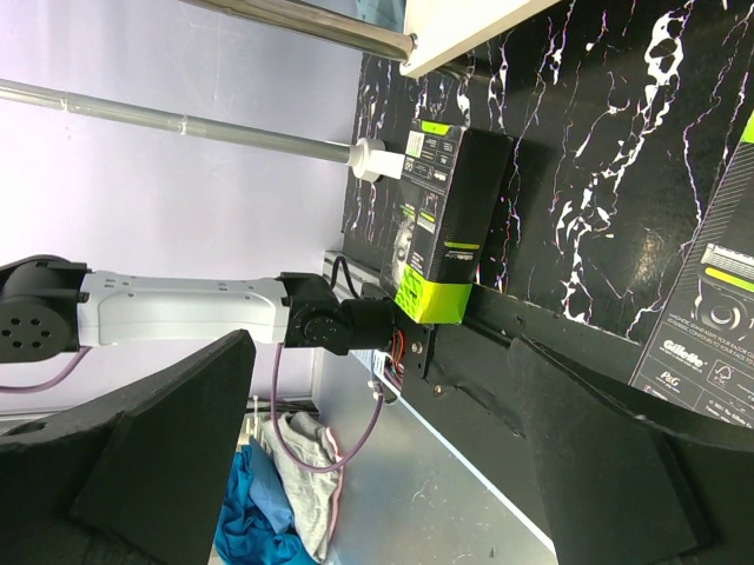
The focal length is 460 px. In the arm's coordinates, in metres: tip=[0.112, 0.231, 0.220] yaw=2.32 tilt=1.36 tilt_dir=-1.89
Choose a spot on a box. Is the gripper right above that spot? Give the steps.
Box: at (454, 165)
Going straight down, the gripper lands at: (684, 348)
Offset right in the picture ≈ -0.175 m
Offset up in the picture ≈ 0.159 m
Picture right, in the arm's axes = (cos(yaw), sin(yaw)) = (cos(2.32), sin(2.32)) = (-0.681, 0.732)
Picture up, in the arm's axes = (-sin(yaw), cos(yaw)) = (-0.732, -0.681)
Move = offset right * picture right + offset up * picture up = -0.175 * (-0.681, 0.732) + 0.159 * (-0.732, -0.681) = (0.003, -0.236) m
New position = tip + move = (0.112, 0.231) + (0.003, -0.236) = (0.115, -0.005) m
Distance to move = sqrt(0.003^2 + (-0.236)^2) = 0.236 m
Lined up (within 0.02 m)? 0.236 >= 0.02, so no
